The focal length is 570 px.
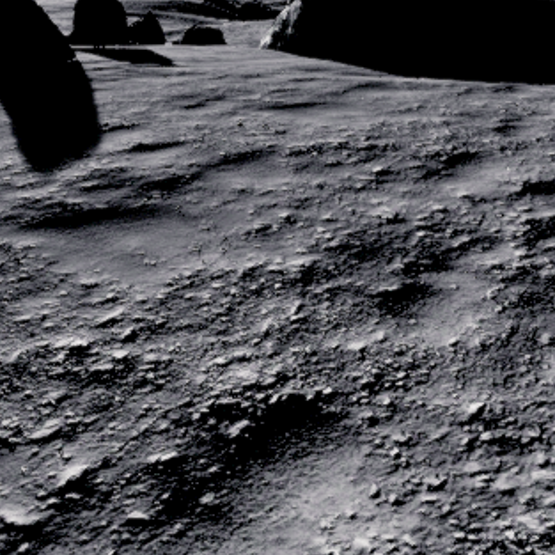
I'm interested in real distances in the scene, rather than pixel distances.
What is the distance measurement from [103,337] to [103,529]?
1.40m

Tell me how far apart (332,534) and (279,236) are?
2720 millimetres

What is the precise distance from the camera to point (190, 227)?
4.60 meters

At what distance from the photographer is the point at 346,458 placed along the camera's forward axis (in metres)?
2.26

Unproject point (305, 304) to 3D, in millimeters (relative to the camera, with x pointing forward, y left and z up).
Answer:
(3434, -179, -178)

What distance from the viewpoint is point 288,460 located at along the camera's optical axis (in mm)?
2277

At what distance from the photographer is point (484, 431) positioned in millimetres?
2331

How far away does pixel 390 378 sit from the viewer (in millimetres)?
2717

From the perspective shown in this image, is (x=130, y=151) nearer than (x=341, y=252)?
No

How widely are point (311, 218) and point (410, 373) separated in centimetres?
211

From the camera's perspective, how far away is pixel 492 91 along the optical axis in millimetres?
8576

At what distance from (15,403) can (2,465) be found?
17.3 inches

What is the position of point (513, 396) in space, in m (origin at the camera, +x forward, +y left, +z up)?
(2.52, -1.10, -0.56)

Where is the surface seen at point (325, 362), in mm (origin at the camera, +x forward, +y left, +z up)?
(2880, -252, -449)

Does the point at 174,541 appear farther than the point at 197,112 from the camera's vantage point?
No

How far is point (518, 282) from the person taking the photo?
3.47 meters

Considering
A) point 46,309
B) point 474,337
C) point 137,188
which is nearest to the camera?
point 474,337

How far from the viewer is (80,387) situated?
2.85 m

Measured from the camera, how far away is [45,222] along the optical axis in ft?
16.0

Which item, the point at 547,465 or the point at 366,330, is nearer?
the point at 547,465

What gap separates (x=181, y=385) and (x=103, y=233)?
218cm

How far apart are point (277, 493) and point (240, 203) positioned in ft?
10.6

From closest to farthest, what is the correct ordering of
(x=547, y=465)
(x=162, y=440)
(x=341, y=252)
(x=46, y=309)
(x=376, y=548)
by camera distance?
(x=376, y=548) < (x=547, y=465) < (x=162, y=440) < (x=46, y=309) < (x=341, y=252)
